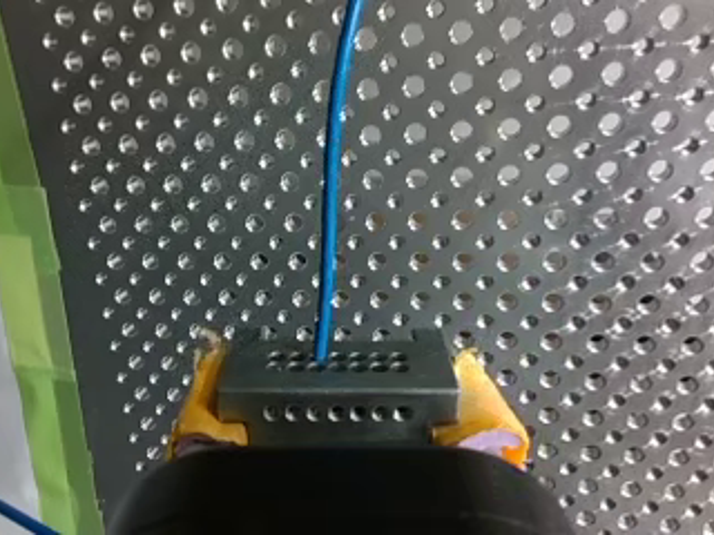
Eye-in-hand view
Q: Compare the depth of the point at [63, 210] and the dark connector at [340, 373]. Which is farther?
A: The point at [63, 210]
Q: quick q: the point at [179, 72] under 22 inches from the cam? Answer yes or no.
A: Yes
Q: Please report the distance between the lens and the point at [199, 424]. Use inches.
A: 4.9 inches
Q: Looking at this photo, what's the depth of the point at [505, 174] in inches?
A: 11.9 inches
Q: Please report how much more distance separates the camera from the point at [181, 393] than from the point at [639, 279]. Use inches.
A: 2.6 inches
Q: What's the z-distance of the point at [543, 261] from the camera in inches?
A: 12.2 inches
